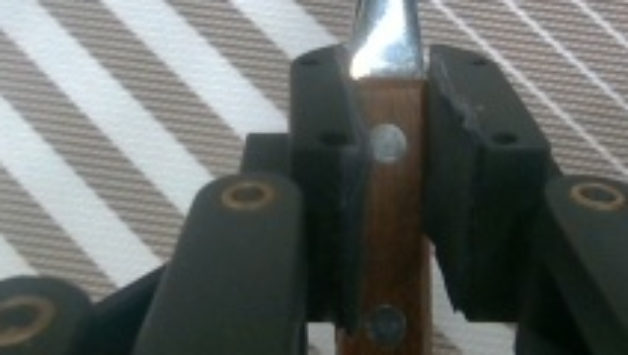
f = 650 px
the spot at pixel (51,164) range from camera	6 inches
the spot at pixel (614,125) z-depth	6 inches
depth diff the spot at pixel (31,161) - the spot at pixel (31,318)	4 inches
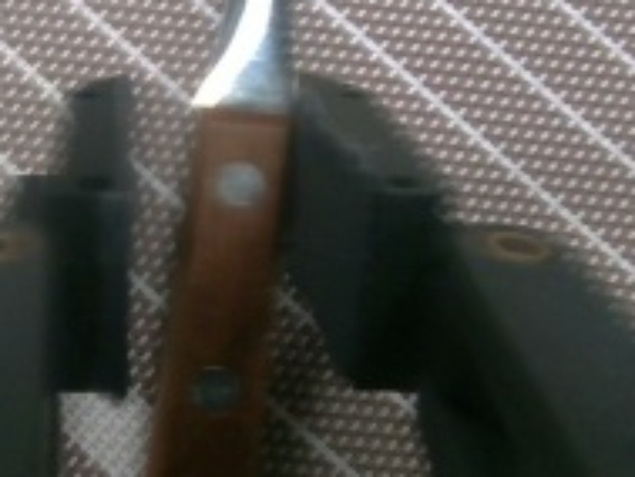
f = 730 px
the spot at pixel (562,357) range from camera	3 inches
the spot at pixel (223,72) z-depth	4 inches
